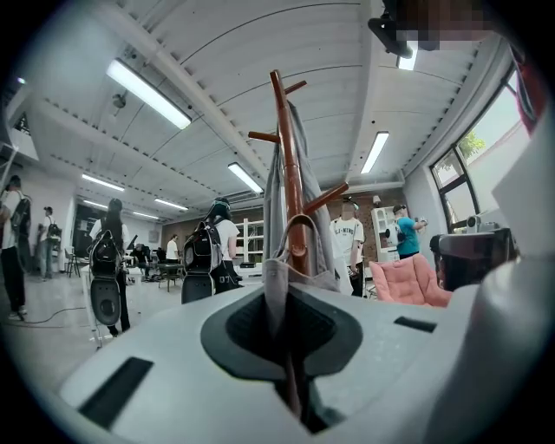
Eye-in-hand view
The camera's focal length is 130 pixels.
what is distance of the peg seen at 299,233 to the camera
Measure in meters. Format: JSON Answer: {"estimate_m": 0.224}
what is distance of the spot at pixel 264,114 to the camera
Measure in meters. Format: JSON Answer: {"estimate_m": 1.539}
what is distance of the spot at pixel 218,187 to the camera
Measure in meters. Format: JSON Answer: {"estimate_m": 3.537}
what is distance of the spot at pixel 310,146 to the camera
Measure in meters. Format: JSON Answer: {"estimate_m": 2.235}
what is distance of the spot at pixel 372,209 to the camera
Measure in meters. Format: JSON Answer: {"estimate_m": 3.243}
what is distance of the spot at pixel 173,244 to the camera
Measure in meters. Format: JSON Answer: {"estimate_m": 3.424}
